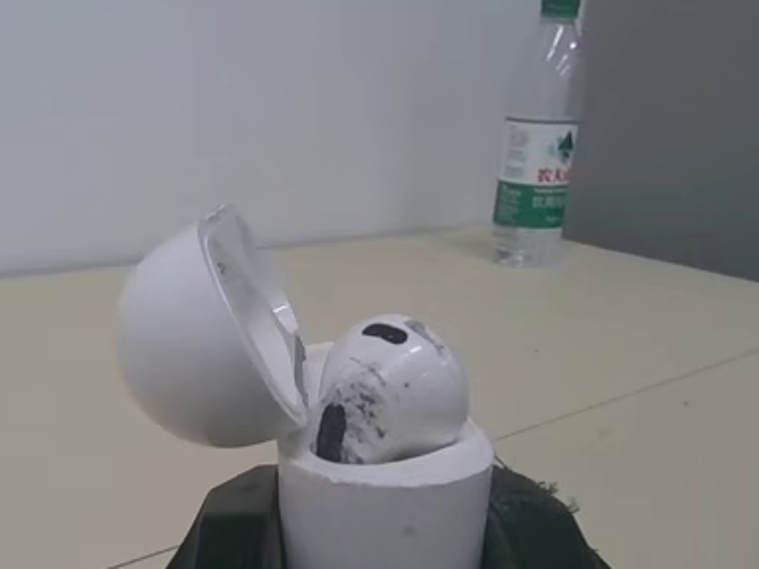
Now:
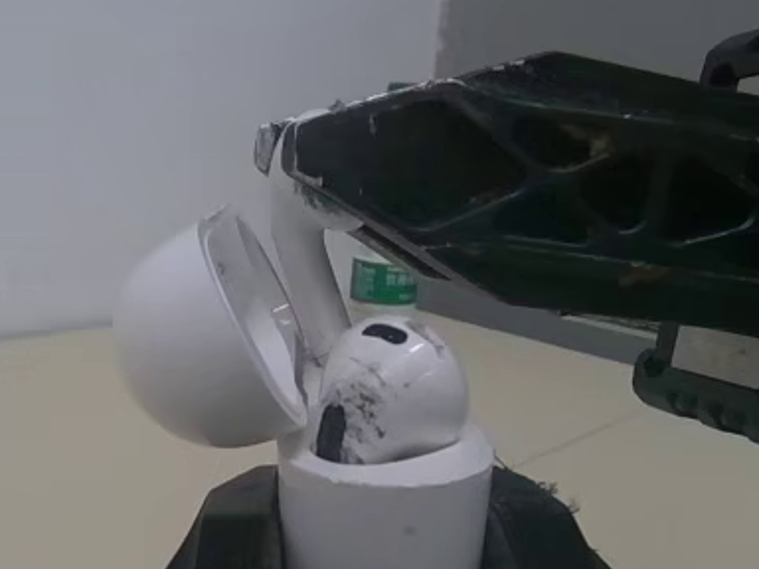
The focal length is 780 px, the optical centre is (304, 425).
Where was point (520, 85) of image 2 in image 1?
moved
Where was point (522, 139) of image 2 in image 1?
moved
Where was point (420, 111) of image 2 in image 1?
moved
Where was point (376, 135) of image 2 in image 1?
moved
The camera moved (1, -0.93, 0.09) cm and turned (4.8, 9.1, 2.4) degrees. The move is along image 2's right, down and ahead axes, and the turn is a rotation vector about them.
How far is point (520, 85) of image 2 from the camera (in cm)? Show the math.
Same point in image 1: it moved, so can't triangulate
Depth ≈ 7.5 cm
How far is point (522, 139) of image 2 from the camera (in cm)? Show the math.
Same point in image 1: it moved, so can't triangulate
Depth ≈ 7.5 cm
